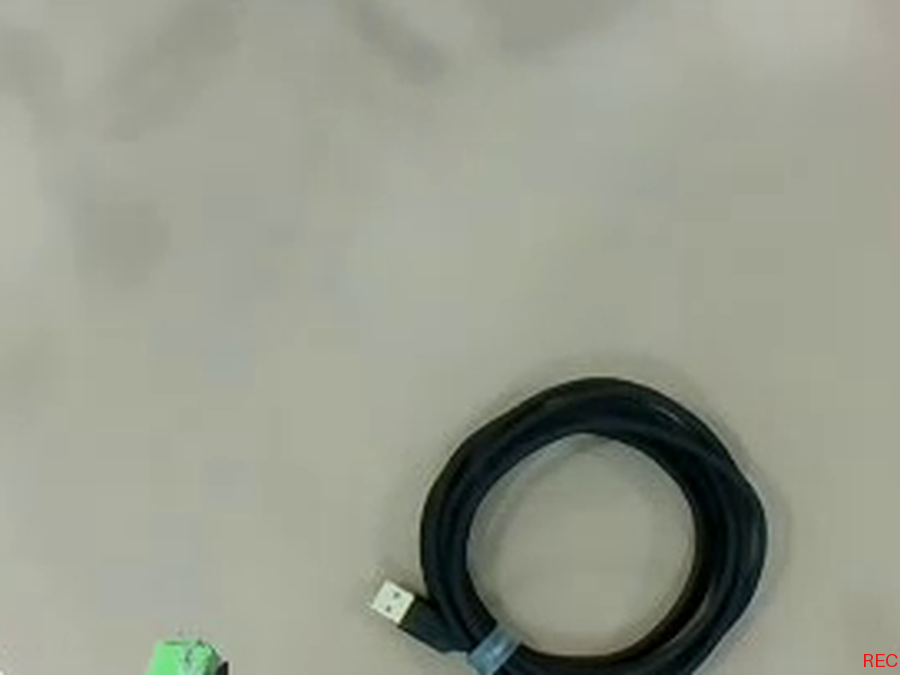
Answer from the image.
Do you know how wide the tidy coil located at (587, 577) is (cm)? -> 11.7cm
